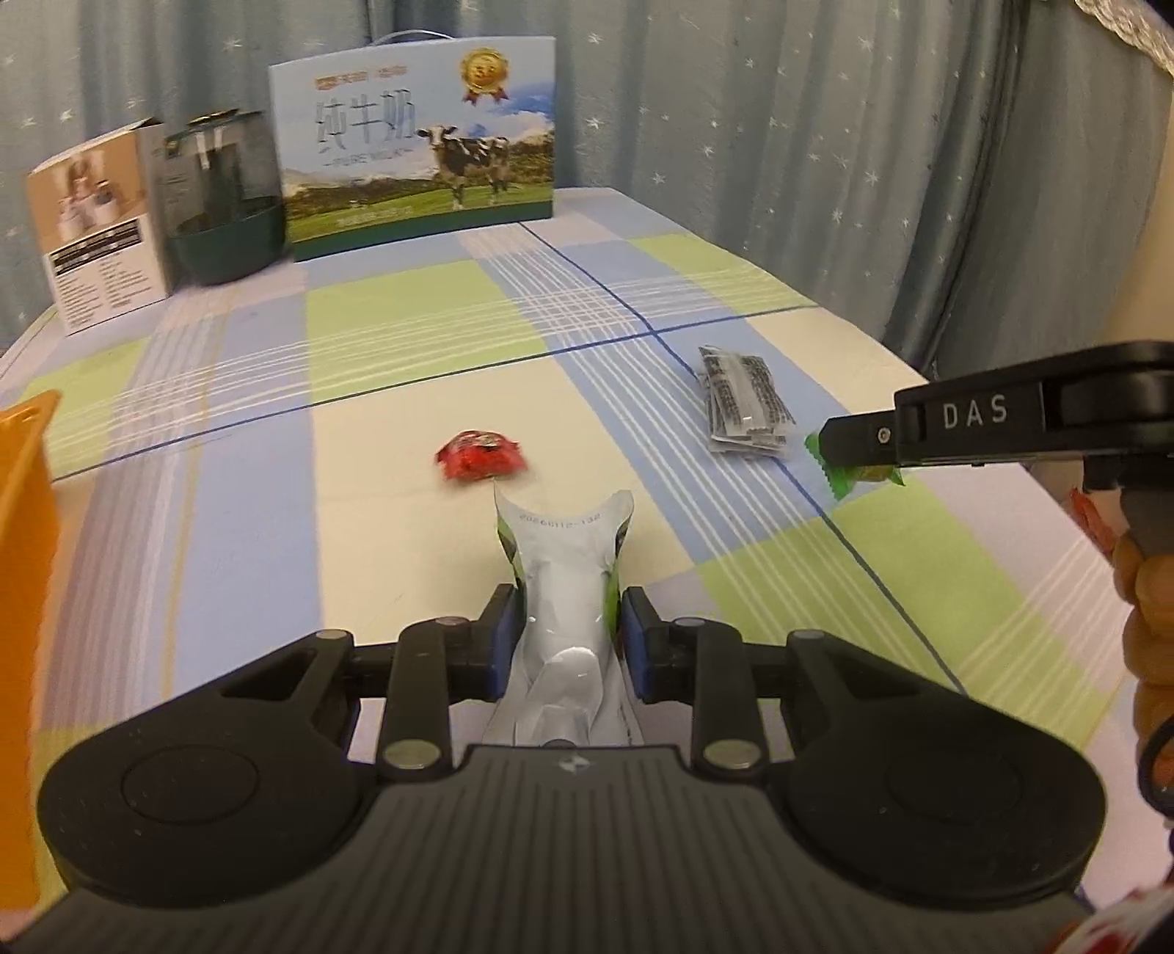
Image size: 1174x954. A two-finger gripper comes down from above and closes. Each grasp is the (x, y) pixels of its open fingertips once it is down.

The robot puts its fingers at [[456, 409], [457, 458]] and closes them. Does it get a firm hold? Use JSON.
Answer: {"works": false, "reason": "finger_hits_object"}

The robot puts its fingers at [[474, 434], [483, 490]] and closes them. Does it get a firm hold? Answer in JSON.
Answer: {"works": true}

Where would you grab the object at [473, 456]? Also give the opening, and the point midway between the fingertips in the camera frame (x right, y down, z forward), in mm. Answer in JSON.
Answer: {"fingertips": [[465, 421], [506, 505]], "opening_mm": 63, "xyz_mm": [-42, -2, 254]}

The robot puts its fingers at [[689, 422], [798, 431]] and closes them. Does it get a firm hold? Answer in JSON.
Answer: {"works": true}

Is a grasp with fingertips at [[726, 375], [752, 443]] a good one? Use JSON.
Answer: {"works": false, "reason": "too_narrow"}

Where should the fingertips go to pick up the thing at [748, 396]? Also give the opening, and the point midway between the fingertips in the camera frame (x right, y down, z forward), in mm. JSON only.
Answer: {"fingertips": [[666, 407], [808, 415]], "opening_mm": 83, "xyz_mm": [90, -29, 287]}

